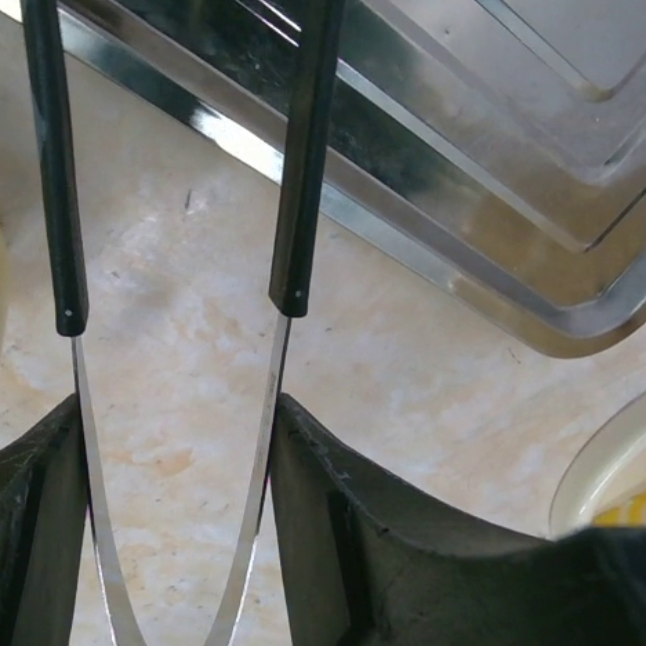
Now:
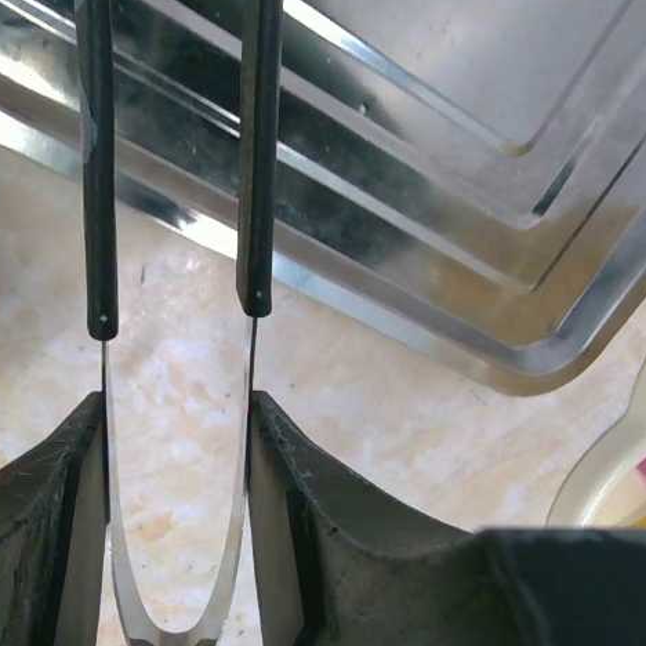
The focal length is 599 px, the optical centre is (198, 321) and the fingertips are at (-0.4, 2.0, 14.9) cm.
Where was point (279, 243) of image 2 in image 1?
[336, 179]
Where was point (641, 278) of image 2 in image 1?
out of view
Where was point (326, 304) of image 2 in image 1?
[376, 246]
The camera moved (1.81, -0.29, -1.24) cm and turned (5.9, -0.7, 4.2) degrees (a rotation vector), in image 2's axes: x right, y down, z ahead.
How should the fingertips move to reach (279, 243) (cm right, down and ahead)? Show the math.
Same point in image 1: (336, 179)
Lens distortion: small
With the camera's turn undone = (336, 179) rotated by (-5.9, 0.7, -4.2) degrees = (333, 233)
Shift in x = 333 - 279 = 54 px
Pixels from centre = 333 - 198 = 135 px
Depth = (focal length * move right - pixels from centre * move ahead) / shift = (599 * 1.81 - 135 * (-1.24)) / 54 = (1084.19 - (-167.4)) / 54 = 1251.59 / 54 = 23.2 cm
Right of the camera = (x - centre x) * depth / focal length = (279 - 198) * 23.2 / 599 = 3.1 cm
Down from the camera = (y - centre y) * depth / focal length = (243 - 321) * 23.2 / 599 = -3.0 cm
From the fingertips = (right, down, depth) - fingertips = (3.1, -3.0, 23.2) - (-0.4, 2.0, 14.9) = (3.5, -5.0, 8.3) cm
Between the fingers? no
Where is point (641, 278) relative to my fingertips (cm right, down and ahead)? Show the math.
Same point in image 1: out of view, so can't triangulate
Depth ~ 26.0 cm
Right of the camera ~ 19.5 cm
Down from the camera ~ -1.9 cm
From the fingertips = (right, down, depth) - fingertips = (19.5, -1.9, 26.0) - (-0.4, 2.0, 14.9) = (19.9, -3.9, 11.1) cm
Between the fingers? no
